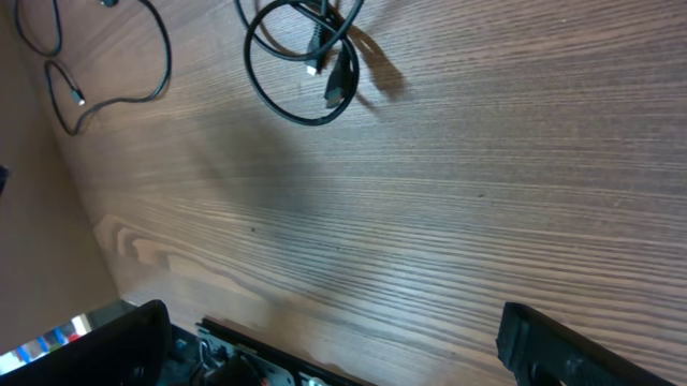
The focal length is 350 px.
Camera-to-point 133,267 range, in m?
0.744 metres.
Point 681,168 or point 177,119, farther from camera?
Point 177,119.
If I'm looking through this camera, how far away is point 474,100, in m?
0.247 metres.
What margin of depth does point 494,133 have over point 545,344, in m?
0.170 metres.
